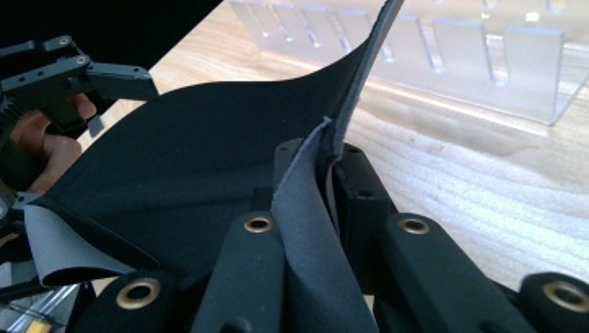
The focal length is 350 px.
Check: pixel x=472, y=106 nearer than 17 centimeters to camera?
No.

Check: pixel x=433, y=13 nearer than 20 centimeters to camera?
No.

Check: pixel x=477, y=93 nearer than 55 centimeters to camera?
Yes.

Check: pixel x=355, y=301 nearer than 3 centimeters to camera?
No.

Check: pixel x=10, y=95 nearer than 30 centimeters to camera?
Yes.

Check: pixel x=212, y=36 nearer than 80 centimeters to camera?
Yes.

